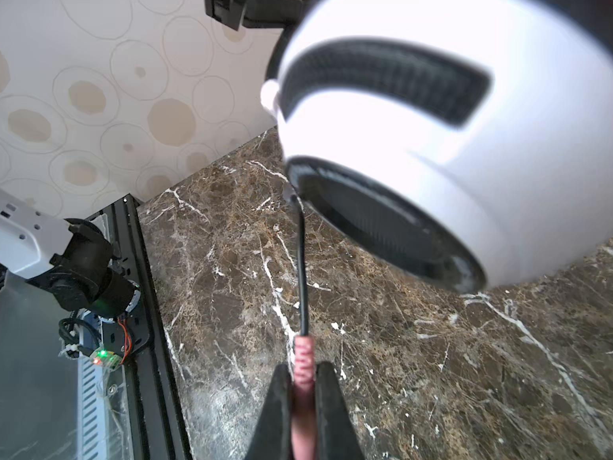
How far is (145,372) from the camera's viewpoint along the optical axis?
15.09 inches

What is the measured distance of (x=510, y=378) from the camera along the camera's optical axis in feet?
0.948

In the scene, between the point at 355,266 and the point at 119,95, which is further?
the point at 119,95

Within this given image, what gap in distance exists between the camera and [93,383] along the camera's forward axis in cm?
38.7

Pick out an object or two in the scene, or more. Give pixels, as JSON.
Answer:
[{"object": "thin black stalk", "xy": [303, 271]}]

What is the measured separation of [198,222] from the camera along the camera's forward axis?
545 millimetres

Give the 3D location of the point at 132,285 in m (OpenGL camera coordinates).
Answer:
(-0.296, -0.088, -0.453)

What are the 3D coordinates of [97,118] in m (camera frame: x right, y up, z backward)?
(-0.437, 0.217, -0.548)

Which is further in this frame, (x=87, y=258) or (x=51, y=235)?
(x=87, y=258)

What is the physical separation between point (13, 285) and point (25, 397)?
0.902ft

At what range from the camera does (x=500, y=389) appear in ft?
0.937

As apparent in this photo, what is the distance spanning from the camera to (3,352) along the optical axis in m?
0.456

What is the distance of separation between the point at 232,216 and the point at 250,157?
0.580 ft

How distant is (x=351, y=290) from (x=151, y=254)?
0.397m

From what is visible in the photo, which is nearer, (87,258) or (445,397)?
(445,397)

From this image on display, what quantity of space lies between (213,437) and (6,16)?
2.197ft

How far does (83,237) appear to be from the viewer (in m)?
0.358

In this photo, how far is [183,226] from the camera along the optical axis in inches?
21.61
